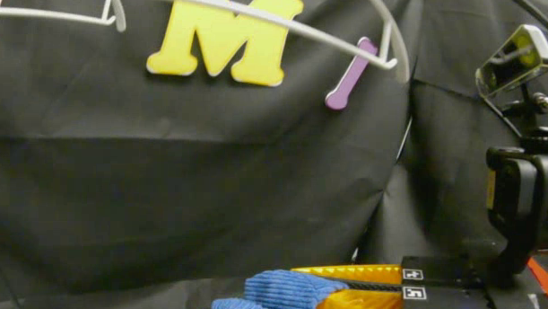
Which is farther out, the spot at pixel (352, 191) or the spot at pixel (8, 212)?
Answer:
the spot at pixel (352, 191)
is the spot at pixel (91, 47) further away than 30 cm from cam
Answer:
yep
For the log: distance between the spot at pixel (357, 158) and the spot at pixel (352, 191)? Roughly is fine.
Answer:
~14 cm
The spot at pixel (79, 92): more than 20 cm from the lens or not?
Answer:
yep
